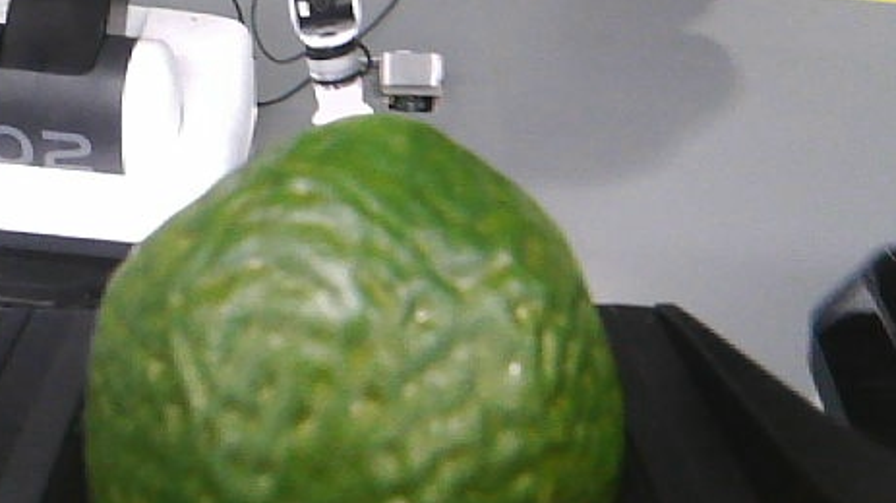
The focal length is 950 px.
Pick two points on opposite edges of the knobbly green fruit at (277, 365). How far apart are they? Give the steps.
Physical span ≈ 5.0 cm
Opposite edges: (91, 365), (614, 365)
Span in pixels = 614 - 91 = 523 px
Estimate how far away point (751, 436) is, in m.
0.086
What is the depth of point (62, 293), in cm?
121.3
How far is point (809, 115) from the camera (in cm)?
192.7
